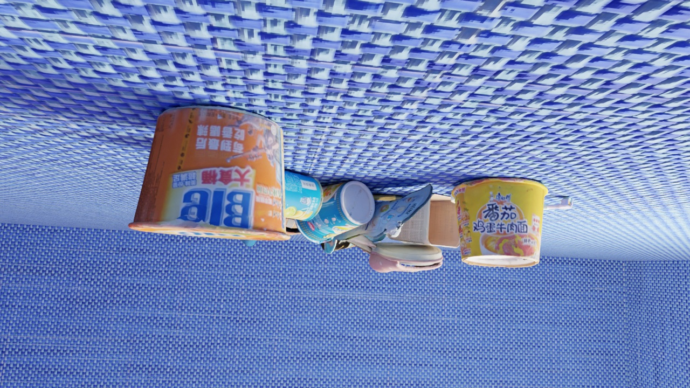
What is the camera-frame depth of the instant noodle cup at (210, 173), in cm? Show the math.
Edge pixels: (129, 224), (284, 224)
Actual size across the view ≈ 15.1 cm
Size in the image = 284 − 129 = 155 px
Focal length ≈ 490 px
Depth = focal length × actual size / size in the image = 490 × 15.1 / 155 = 47.7 cm
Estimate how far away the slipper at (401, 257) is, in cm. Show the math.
Edge pixels: (368, 258), (443, 258)
Actual size across the view ≈ 14.5 cm
Size in the image = 443 − 368 = 75 px
Depth = focal length × actual size / size in the image = 490 × 14.5 / 75 = 94.7 cm
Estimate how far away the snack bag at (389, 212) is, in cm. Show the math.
Edge pixels: (334, 238), (431, 185)
Actual size across the view ≈ 18.2 cm
Size in the image = √((431 − 334)² + (238 − 185)²) = 111 px
Depth = focal length × actual size / size in the image = 490 × 18.2 / 111 = 80.3 cm
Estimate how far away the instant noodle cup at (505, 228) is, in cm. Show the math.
Edge pixels: (451, 194), (546, 194)
Actual size across the view ≈ 14.2 cm
Size in the image = 546 − 451 = 95 px
Depth = focal length × actual size / size in the image = 490 × 14.2 / 95 = 73.2 cm
